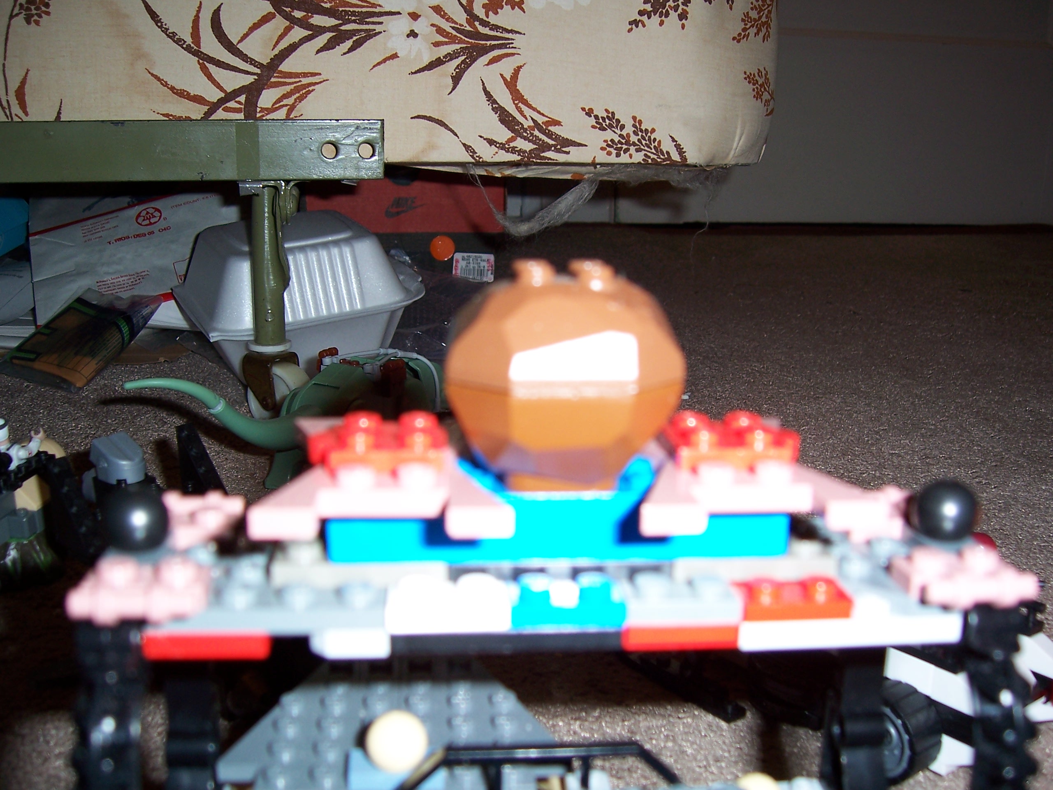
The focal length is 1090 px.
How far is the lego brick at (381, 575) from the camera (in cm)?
15.5
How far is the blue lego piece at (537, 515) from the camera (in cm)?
16.1
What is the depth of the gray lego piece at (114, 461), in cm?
36.2
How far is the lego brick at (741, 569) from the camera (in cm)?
16.2
